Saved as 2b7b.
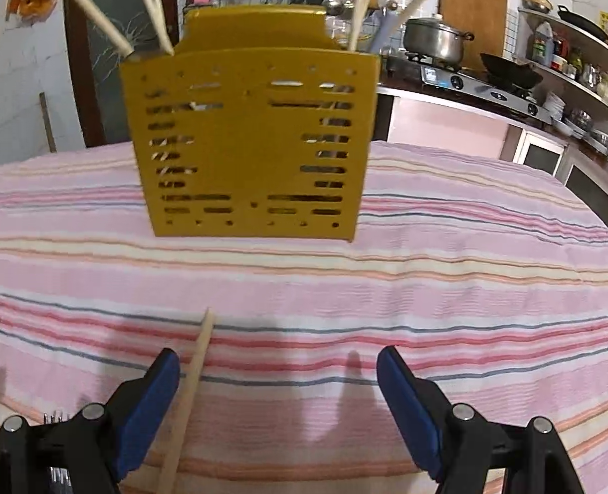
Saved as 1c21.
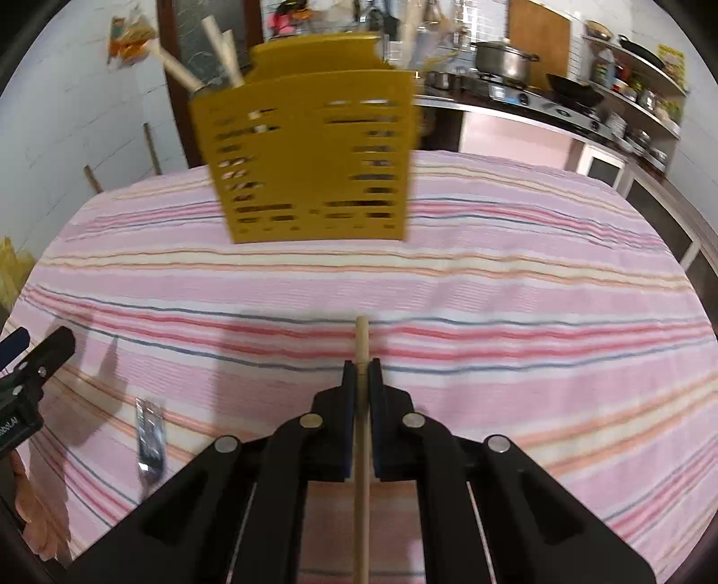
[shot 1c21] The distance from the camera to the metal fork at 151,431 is 11.3 centimetres.
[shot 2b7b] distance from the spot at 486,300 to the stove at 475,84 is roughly 108.2 centimetres
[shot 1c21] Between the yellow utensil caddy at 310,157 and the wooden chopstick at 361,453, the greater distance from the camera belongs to the yellow utensil caddy.
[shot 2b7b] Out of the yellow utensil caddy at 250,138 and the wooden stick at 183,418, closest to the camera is the wooden stick.
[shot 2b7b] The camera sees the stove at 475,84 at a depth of 88.8 centimetres.
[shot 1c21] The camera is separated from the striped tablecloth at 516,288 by 17.5 centimetres.
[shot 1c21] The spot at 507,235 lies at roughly 21.4 centimetres from the camera.
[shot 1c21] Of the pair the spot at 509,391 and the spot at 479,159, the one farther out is the spot at 479,159.
